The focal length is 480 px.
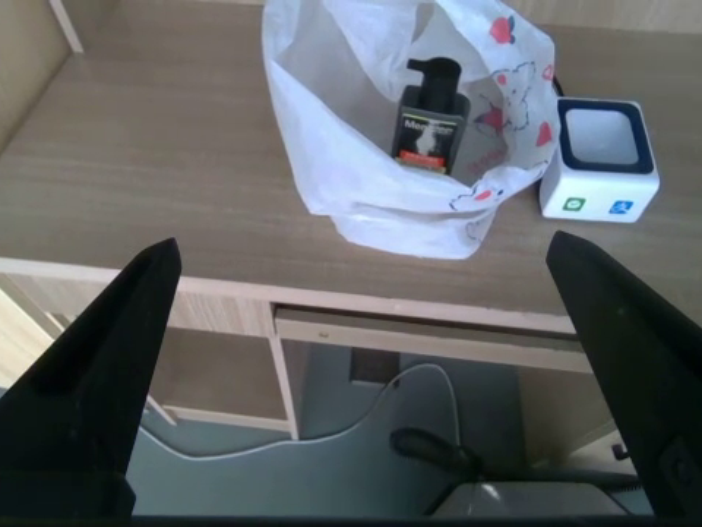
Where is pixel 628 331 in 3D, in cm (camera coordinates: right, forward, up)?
(5.5, 10.1, -1.4)

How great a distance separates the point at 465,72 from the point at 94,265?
1.388 feet

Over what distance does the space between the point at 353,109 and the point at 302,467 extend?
30.31 inches

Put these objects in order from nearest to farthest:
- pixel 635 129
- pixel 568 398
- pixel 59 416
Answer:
pixel 59 416 → pixel 635 129 → pixel 568 398

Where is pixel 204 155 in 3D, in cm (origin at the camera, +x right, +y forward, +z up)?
(-16.1, 52.4, 11.7)

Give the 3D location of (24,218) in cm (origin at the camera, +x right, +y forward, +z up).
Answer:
(-32.5, 46.0, 4.4)

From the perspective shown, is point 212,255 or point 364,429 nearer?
point 212,255

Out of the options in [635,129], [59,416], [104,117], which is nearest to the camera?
[59,416]

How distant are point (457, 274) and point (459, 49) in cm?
23.9

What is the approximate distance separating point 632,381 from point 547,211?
1.390ft

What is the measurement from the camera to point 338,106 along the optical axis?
0.536m

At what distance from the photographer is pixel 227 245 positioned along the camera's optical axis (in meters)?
0.457

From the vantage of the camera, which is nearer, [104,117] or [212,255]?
[212,255]

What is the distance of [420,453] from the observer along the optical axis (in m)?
1.036

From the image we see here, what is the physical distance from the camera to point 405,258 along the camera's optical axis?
18.23 inches

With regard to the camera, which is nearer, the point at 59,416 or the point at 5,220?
the point at 59,416

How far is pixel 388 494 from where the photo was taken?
39.15 inches

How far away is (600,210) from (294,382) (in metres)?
0.535

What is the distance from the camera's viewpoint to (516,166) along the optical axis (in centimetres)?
44.8

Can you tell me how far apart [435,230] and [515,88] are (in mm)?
181

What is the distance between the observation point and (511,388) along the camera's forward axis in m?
1.137

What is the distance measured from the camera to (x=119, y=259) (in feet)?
1.440

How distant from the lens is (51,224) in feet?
1.503
